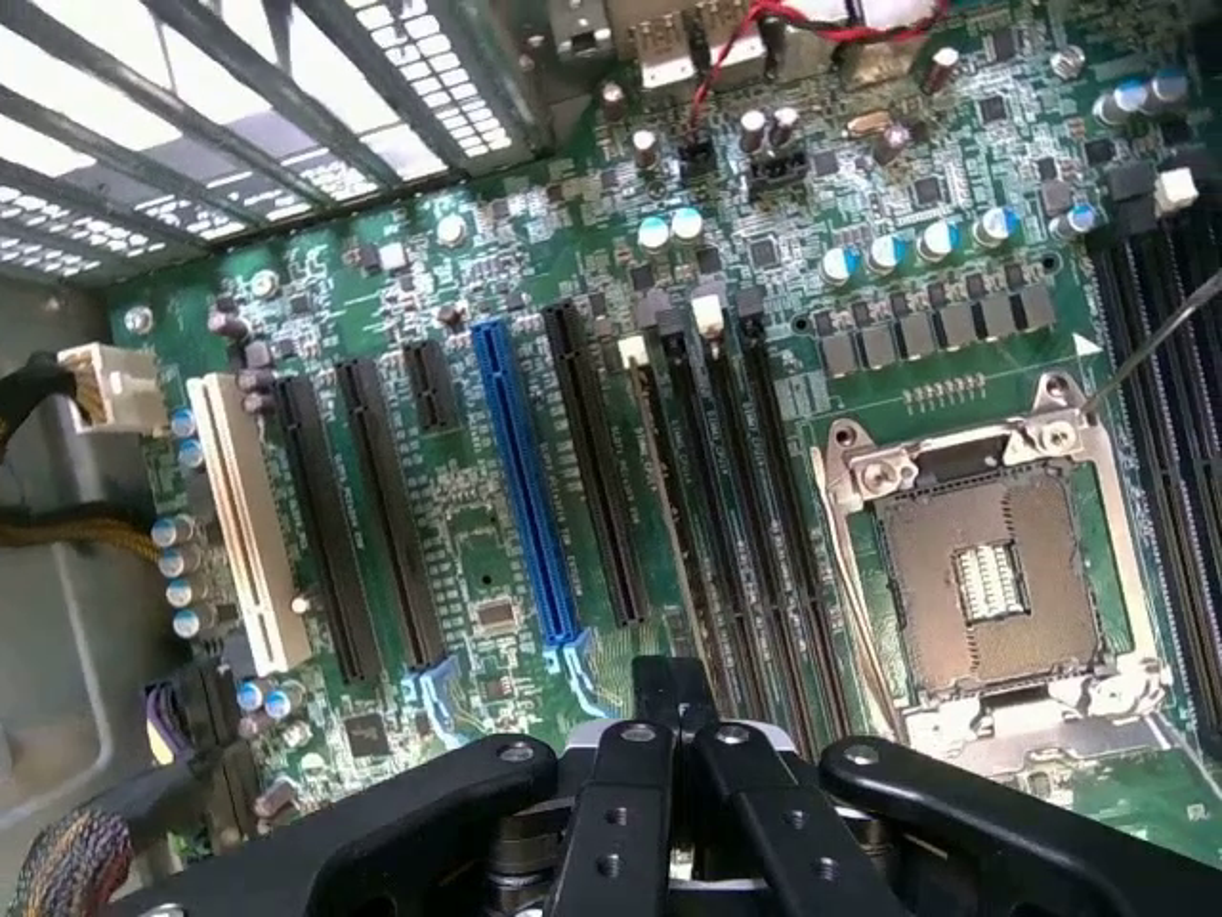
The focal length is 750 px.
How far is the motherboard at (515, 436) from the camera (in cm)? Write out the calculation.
Physical span: about 28.0 cm
Edges: (147, 440), (1130, 431)
Span in pixels = sqrt((1130 - 147)^2 + (440 - 431)^2) = 983 px
Depth = focal length * physical span / span in pixels = 750 * 28.0 / 983 = 21.4 cm
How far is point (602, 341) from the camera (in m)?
0.211
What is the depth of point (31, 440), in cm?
19.9
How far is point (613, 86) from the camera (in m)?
0.196
